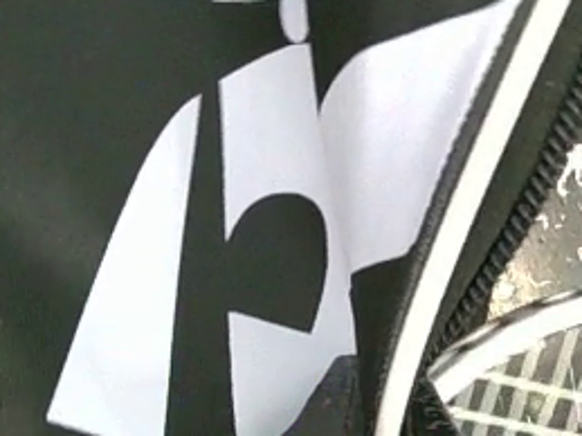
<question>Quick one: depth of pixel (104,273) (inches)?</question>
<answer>10 inches.</answer>
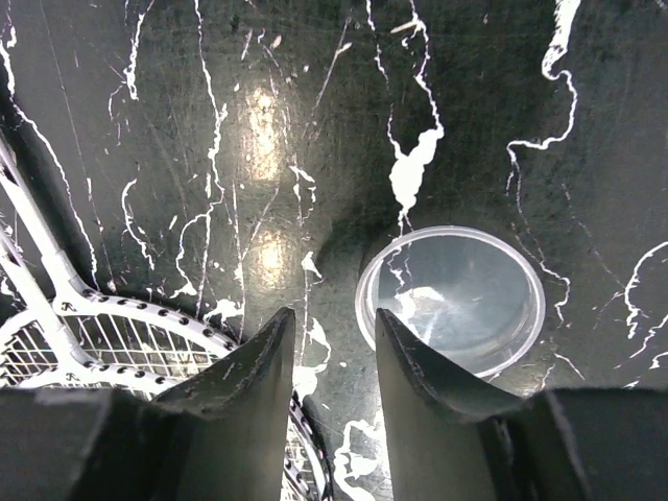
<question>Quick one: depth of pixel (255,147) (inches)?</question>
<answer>6 inches.</answer>
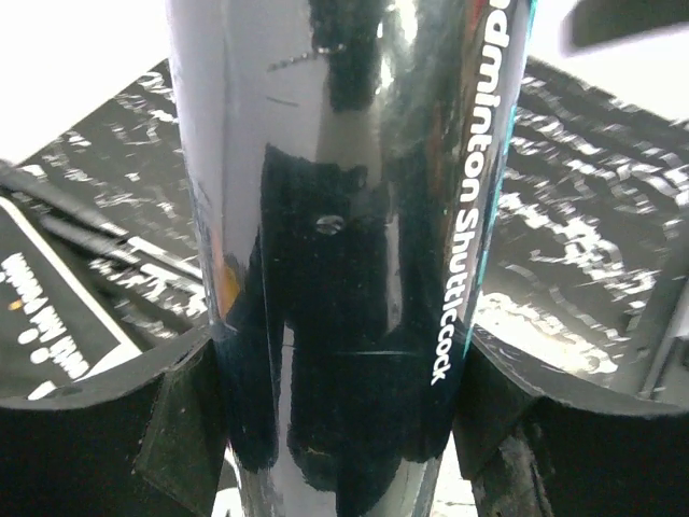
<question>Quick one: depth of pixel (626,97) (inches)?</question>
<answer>23 inches.</answer>
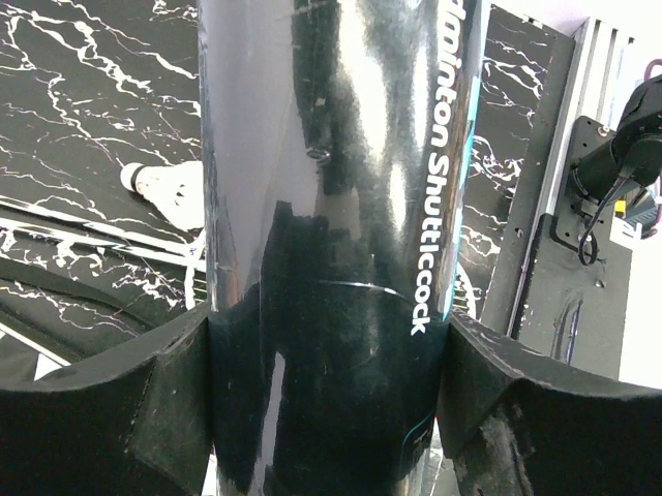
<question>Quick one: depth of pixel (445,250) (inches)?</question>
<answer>4 inches.</answer>
